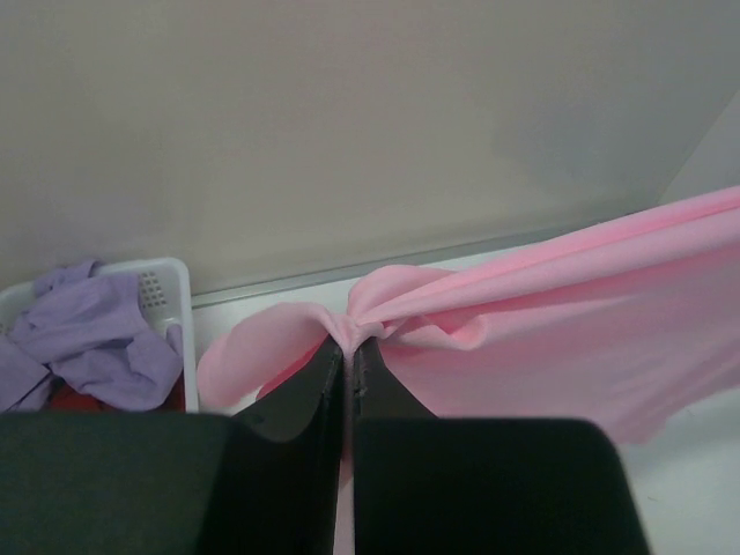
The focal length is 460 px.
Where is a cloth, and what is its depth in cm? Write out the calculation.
Position in the image: (86, 330)
Edge pixels: (82, 393), (118, 273)
Span in the image = √((118 − 82)² + (393 − 273)²) = 125 px
Physical span ≈ 17.0 cm
Distance = focal length × physical span / span in the image = 460 × 17.0 / 125 = 62.6 cm
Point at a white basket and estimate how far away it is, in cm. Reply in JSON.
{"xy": [163, 276], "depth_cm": 65.6}
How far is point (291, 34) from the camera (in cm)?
48.2
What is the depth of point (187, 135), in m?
0.539
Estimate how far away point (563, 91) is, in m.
0.647
